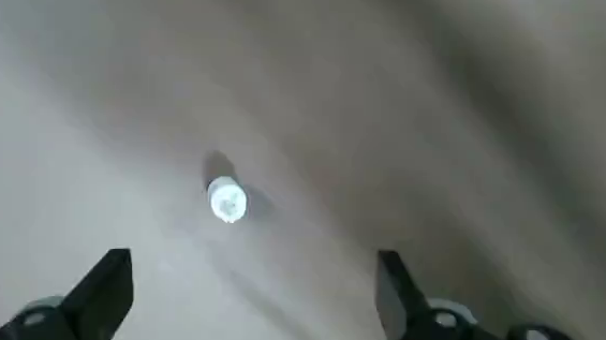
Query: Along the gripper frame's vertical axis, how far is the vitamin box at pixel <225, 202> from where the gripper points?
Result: down: 55 mm
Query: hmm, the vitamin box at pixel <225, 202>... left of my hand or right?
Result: left
